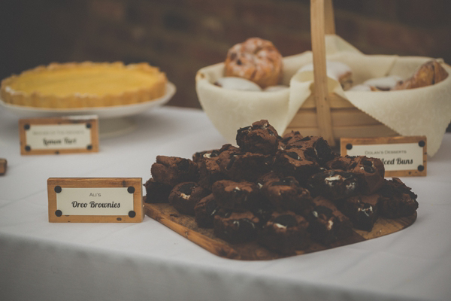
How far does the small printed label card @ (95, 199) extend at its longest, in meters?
0.121 metres
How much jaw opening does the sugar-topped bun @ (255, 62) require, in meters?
0.105 metres
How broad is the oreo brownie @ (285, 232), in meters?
0.055 metres
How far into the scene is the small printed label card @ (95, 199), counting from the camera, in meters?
0.912 metres
